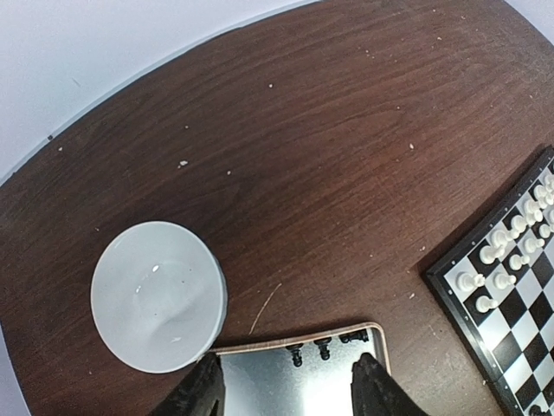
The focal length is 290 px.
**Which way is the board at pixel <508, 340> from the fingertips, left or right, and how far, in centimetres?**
Right: 22.1 cm.

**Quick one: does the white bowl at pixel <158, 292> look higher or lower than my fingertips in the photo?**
Higher.

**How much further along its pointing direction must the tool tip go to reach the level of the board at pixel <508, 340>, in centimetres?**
Approximately 8.4 cm.

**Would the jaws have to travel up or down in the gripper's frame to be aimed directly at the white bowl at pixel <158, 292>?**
Down.

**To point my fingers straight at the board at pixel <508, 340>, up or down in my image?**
Down.

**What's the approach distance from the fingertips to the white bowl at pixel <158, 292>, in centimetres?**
Approximately 13.2 cm.

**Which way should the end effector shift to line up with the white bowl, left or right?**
Left.

